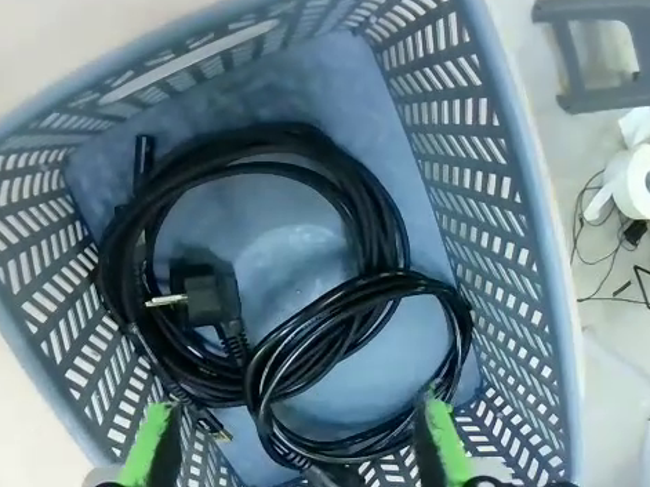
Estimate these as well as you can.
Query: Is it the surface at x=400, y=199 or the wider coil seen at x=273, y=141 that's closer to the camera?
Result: The wider coil seen at x=273, y=141 is nearer.
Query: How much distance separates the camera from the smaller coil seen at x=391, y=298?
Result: Approximately 291 millimetres.
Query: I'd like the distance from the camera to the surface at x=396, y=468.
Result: 327 millimetres from the camera.
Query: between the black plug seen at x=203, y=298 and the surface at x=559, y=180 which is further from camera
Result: The surface at x=559, y=180.
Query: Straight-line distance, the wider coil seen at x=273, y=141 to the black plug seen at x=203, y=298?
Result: They're about 96 millimetres apart.
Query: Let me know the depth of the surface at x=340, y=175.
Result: About 275 millimetres from the camera.
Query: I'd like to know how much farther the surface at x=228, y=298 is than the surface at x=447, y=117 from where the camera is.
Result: Roughly 47 millimetres farther from the camera.
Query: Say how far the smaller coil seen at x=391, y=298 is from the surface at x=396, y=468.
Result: They're about 132 millimetres apart.
